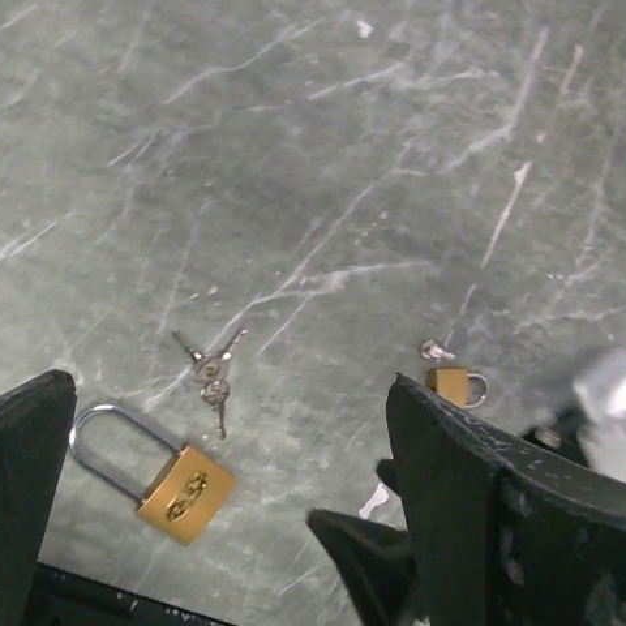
From the end effector fingertips to the small padlock at 181,501 it is 25.5 cm.
Compared with the fingertips, the silver key at 209,361 sits off to the side by 2.5 cm to the left.
The axial distance from the jaws to the silver key at 209,361 is 14.2 cm.
